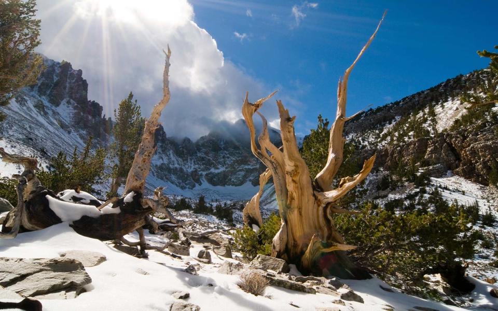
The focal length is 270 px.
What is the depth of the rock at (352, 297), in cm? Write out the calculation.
Edges: (340, 295), (363, 299)
Actual size ≈ 31.0 cm
Size in the image = √((363 - 340)² + (299 - 295)²) = 23 px
Depth = focal length × actual size / size in the image = 270 × 31.0 / 23 = 363.9 cm
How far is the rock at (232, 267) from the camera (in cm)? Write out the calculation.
Edges: (219, 266), (242, 269)
Actual size ≈ 35.7 cm
Size in the image = √((242 - 219)² + (269 - 266)²) = 23 px
Depth = focal length × actual size / size in the image = 270 × 35.7 / 23 = 419.1 cm
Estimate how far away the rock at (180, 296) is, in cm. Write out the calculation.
Edges: (172, 295), (190, 295)
Actual size ≈ 17.0 cm
Size in the image = 190 - 172 = 18 px
Depth = focal length × actual size / size in the image = 270 × 17.0 / 18 = 255.0 cm
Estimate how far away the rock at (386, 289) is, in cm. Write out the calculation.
Edges: (379, 286), (394, 291)
Actual size ≈ 30.2 cm
Size in the image = √((394 - 379)² + (291 - 286)²) = 16 px
Depth = focal length × actual size / size in the image = 270 × 30.2 / 16 = 509.6 cm
